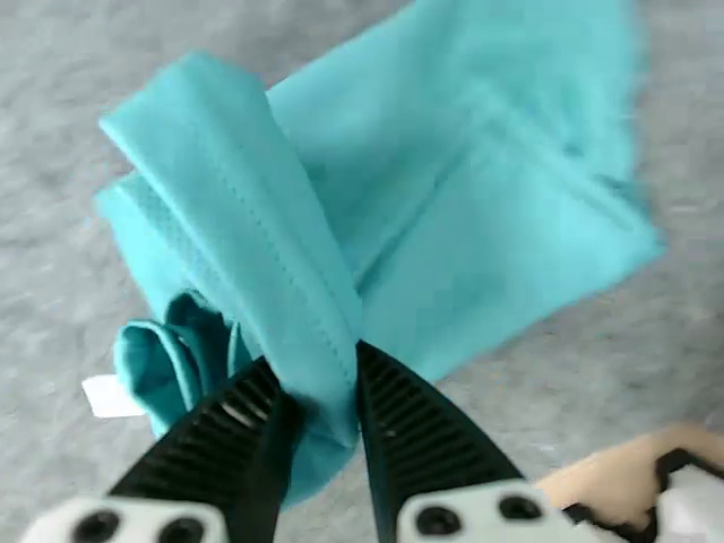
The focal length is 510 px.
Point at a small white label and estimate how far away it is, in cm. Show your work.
Pixel: (108, 394)
Opposite edges: (103, 374), (119, 416)
Span in the image = √((119 - 103)² + (416 - 374)²) = 45 px
Real span ≈ 2.1 cm
Depth = focal length × real span / span in the image = 510 × 2.1 / 45 = 23.8 cm
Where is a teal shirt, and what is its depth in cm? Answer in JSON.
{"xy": [475, 226], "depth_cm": 21.2}
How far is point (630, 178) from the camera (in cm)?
20.8
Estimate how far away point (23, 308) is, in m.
0.226
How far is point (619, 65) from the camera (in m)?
0.198
